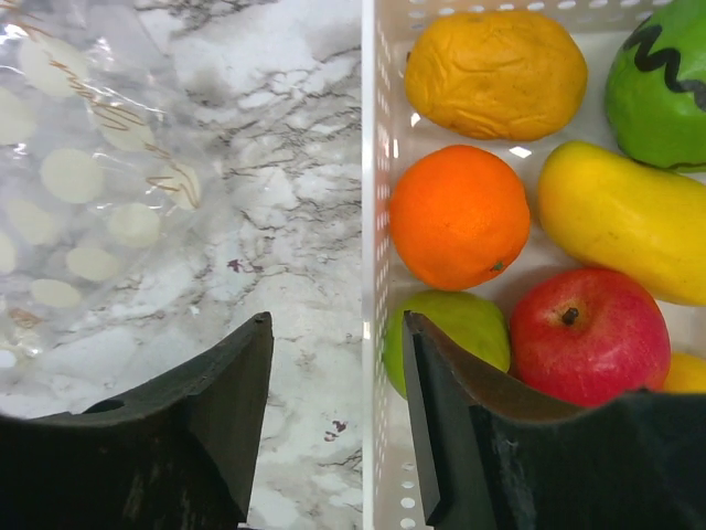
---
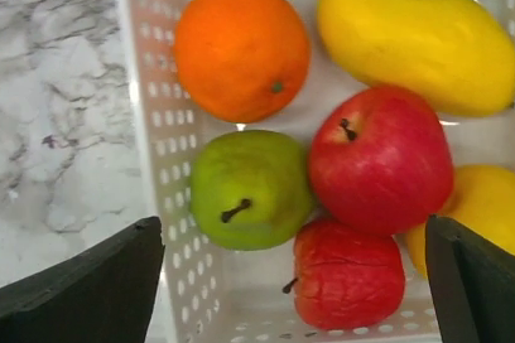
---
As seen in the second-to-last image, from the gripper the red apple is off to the right.
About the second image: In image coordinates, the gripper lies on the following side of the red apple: left.
